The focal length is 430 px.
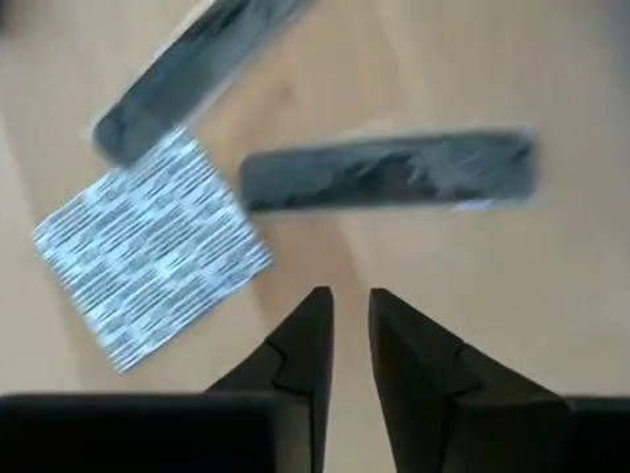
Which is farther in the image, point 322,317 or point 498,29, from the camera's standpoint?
point 498,29

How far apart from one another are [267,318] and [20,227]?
0.130m

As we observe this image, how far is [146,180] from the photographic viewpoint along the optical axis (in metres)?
0.200

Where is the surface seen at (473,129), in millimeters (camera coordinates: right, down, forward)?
(69, -47, 185)

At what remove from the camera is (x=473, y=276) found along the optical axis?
0.598 feet

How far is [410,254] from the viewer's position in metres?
0.186

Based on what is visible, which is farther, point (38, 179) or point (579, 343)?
point (38, 179)

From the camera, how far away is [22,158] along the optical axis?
20.8 centimetres

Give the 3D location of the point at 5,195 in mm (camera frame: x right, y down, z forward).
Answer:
(-152, -20, 208)

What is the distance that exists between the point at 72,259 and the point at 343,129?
0.142m

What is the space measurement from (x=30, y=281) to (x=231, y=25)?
15.5 centimetres

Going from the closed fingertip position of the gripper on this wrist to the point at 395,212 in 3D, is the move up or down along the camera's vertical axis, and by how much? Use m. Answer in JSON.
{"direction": "up", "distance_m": 0.028}

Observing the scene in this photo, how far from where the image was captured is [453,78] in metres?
0.187

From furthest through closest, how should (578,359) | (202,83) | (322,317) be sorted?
1. (202,83)
2. (578,359)
3. (322,317)

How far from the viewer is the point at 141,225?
0.654 ft

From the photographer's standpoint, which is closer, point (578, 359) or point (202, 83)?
point (578, 359)

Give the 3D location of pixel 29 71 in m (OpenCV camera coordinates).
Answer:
(-0.142, -0.082, 0.209)

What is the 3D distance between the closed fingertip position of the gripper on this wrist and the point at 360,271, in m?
0.079

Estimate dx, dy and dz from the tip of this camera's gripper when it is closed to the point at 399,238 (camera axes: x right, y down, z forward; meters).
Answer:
(0.027, -0.017, 0.077)

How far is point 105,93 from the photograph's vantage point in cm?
20.4

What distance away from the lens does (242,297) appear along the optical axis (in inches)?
7.60

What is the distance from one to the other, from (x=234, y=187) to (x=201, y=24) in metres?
0.079

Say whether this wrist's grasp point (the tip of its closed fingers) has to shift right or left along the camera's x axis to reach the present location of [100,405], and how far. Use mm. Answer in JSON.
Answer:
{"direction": "left", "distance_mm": 28}

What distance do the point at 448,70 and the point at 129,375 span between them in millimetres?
200

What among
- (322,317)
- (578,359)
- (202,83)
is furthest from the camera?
(202,83)

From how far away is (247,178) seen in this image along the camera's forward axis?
0.195m

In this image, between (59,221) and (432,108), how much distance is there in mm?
182
